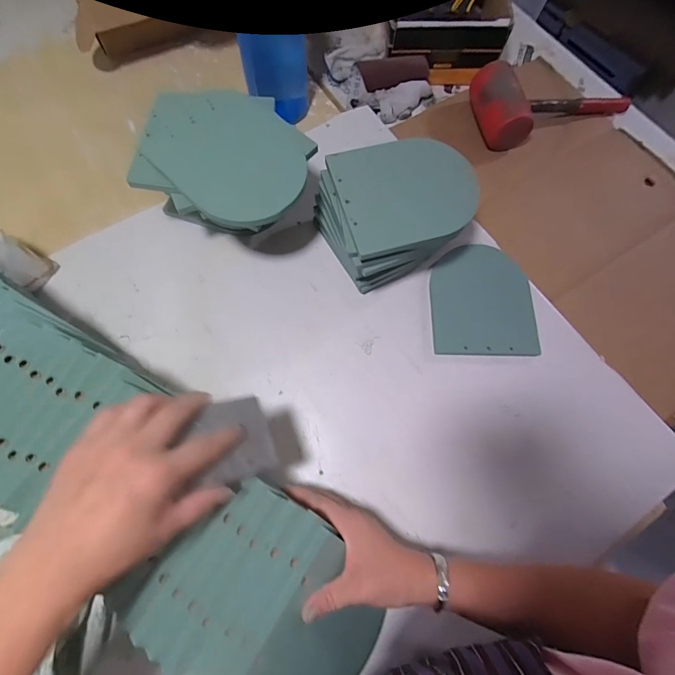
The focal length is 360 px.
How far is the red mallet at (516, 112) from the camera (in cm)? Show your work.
Opposite edges: (485, 145), (630, 99)
Actual size ≈ 28.2 cm
Size in pixels = √((630 - 485)² + (145 - 99)²) = 152 px
Distance from the camera = focal length · actual size / size in pixels = 360 · 28.2 / 152 = 66.8 cm
